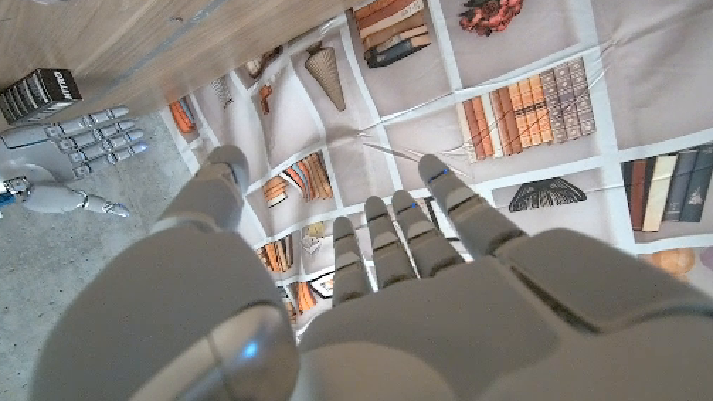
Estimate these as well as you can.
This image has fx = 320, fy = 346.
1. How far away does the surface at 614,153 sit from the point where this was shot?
48.1 cm
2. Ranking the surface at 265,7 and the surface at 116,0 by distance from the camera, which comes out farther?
The surface at 265,7
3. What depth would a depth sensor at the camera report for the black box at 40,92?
44.3 cm
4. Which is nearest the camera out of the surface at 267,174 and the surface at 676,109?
The surface at 676,109
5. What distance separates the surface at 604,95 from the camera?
46.5 cm
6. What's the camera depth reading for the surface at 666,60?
42.3 cm
